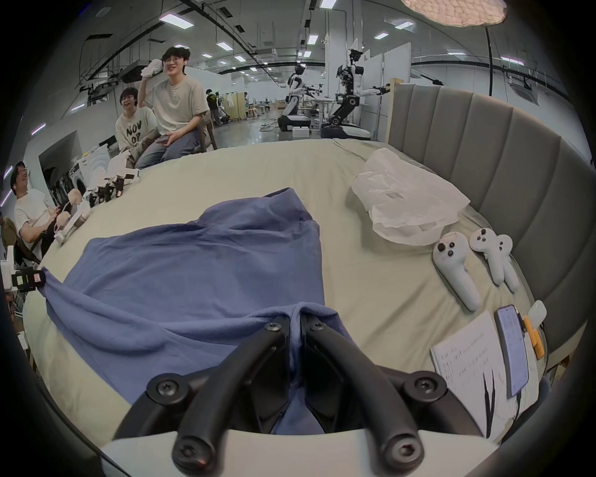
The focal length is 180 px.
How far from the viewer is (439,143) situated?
1.424ft

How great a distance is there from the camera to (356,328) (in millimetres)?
175

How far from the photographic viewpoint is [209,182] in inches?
17.85

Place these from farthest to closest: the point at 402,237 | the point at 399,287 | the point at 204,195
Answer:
the point at 204,195
the point at 402,237
the point at 399,287

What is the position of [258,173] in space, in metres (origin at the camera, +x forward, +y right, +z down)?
(0.475, -0.114, -0.187)

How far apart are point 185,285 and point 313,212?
252mm

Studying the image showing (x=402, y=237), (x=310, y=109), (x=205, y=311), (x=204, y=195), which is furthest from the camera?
(x=310, y=109)

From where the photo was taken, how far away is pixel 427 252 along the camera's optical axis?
0.822 ft

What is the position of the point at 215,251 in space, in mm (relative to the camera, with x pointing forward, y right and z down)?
(254, -128, 19)

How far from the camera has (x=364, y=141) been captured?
0.781 metres

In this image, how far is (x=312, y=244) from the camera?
0.814 ft

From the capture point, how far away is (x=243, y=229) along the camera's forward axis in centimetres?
27.5

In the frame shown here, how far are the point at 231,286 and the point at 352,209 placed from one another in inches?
10.28

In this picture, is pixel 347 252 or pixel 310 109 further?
pixel 310 109

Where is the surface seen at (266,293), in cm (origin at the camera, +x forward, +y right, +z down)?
(20.0, -3.8, 6.5)

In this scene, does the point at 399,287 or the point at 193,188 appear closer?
the point at 399,287

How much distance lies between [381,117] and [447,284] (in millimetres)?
3312

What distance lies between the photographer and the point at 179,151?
2.911ft

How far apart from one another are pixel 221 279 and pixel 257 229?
0.097 meters

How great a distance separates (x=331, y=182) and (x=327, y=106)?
4246 mm

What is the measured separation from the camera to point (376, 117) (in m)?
2.539

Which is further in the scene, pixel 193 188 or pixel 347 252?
pixel 193 188

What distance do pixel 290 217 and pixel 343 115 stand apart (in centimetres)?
245.6
